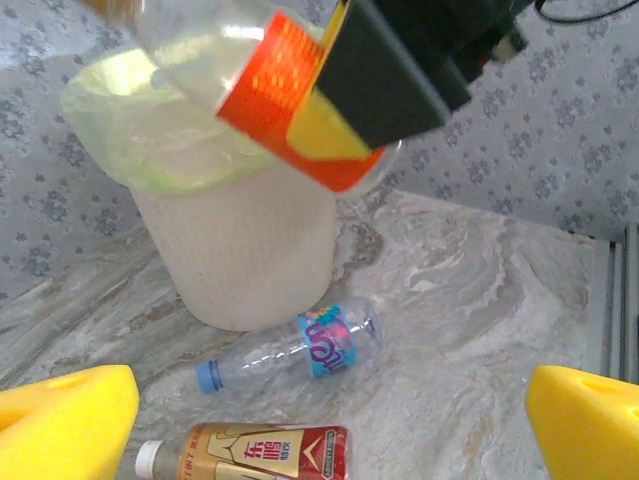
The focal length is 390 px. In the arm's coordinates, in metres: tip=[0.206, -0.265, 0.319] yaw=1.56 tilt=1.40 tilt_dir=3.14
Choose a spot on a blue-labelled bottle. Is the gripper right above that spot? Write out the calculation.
Blue-labelled bottle: at (300, 350)
Spot straight below the gripper: below the image
Gap right in the image ≈ -0.044 m
Gap up in the image ≈ 0.217 m
Image right, in the arm's axes = (cos(yaw), sin(yaw)) = (cos(1.56), sin(1.56)) = (0.011, 1.000)
Image up, in the arm's axes = (-sin(yaw), cos(yaw)) = (-1.000, 0.011)
Move = gap right · image right + gap up · image up = -0.044 · (0.011, 1.000) + 0.217 · (-1.000, 0.011) = (-0.217, -0.042) m
Target = tip + move = (0.206, -0.265) + (-0.217, -0.042) = (-0.011, -0.307) m
Length of the move = √((-0.217)² + (-0.042)²) = 0.221 m
Lined up (within 0.02 m)? 0.221 ≥ 0.02, so no
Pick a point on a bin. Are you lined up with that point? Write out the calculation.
Bin: at (240, 230)
Spot straight below the gripper: below the image
Gap right in the image ≈ -0.094 m
Gap up in the image ≈ 0.264 m
Image right, in the arm's axes = (cos(yaw), sin(yaw)) = (cos(1.56), sin(1.56)) = (0.011, 1.000)
Image up, in the arm's axes = (-sin(yaw), cos(yaw)) = (-1.000, 0.011)
Move = gap right · image right + gap up · image up = -0.094 · (0.011, 1.000) + 0.264 · (-1.000, 0.011) = (-0.265, -0.091) m
Target = tip + move = (0.206, -0.265) + (-0.265, -0.091) = (-0.059, -0.356) m
Length of the move = √((-0.265)² + (-0.091)²) = 0.280 m
Lined up (within 0.02 m)? 0.280 ≥ 0.02, so no
